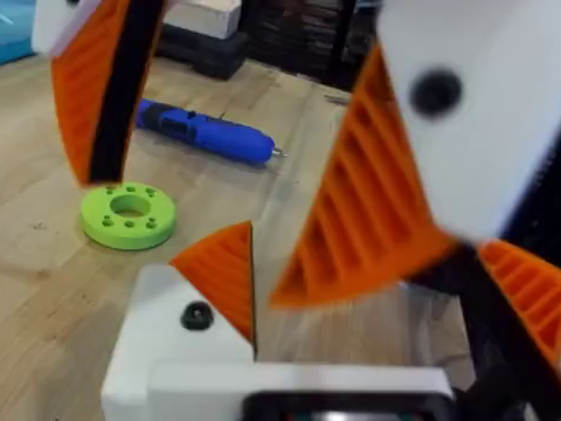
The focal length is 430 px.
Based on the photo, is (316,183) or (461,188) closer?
(461,188)

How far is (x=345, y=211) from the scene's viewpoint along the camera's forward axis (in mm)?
134

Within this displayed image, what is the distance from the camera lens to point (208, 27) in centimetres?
80.8

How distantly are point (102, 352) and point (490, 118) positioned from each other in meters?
0.292

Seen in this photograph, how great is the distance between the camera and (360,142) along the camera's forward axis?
0.129m

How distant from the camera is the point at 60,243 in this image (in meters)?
0.369

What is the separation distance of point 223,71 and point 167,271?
0.710 metres

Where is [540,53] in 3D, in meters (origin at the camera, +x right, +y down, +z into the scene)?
(0.049, -0.030, 0.084)

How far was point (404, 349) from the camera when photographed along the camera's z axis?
37.5cm

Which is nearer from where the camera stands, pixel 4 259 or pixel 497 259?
pixel 497 259

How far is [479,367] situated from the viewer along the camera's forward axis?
38.0cm

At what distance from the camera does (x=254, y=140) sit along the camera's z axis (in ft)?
1.828

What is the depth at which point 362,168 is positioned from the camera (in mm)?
131

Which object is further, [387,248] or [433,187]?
[387,248]

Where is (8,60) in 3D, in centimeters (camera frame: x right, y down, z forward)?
(-44.0, -24.4, 66.4)

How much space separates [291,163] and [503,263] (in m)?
0.431

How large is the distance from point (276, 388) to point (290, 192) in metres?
0.456

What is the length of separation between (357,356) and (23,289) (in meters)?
0.273

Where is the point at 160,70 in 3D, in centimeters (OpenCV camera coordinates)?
(-22.6, -26.3, 79.1)

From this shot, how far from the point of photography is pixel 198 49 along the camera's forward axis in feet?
2.627

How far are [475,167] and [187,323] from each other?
11.3cm

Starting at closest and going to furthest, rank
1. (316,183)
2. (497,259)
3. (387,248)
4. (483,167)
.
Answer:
1. (483,167)
2. (387,248)
3. (497,259)
4. (316,183)

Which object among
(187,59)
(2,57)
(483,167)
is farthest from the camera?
(187,59)
